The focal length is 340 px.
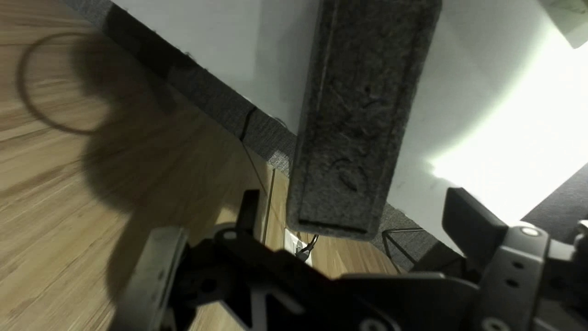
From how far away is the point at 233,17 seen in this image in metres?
0.177

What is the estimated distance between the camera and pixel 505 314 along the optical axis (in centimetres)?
7.2

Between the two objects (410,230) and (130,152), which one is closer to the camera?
(130,152)

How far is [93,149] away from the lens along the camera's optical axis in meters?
0.579

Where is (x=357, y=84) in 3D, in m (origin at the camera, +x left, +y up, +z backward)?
(-0.030, 0.038, -0.157)

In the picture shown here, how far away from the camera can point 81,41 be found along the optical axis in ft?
2.951

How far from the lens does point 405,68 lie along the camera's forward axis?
155 mm

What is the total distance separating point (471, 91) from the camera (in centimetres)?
18.5

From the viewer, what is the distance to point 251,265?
0.302 ft

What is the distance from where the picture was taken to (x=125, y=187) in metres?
0.555

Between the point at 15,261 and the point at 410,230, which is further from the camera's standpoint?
the point at 410,230

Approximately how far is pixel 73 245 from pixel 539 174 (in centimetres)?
46.7

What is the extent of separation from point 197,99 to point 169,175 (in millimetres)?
526

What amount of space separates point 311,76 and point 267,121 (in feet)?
3.265

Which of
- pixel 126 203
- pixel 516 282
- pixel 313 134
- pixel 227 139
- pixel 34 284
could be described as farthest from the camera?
pixel 227 139

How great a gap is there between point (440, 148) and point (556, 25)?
0.272 feet

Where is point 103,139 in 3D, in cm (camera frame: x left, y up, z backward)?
(34.9, 4.9, -62.0)
